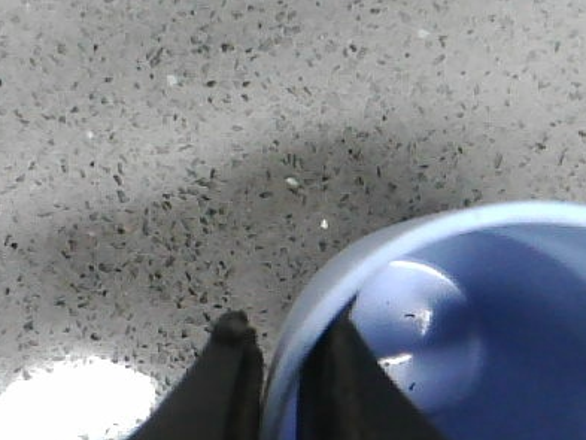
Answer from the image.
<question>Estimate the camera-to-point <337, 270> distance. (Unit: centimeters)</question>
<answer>12</answer>
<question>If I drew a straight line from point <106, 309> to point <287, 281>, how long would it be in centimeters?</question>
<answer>5</answer>
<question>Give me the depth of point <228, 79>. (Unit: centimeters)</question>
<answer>20</answer>
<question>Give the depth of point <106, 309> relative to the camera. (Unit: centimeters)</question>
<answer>20</answer>
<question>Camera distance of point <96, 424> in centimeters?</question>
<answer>20</answer>
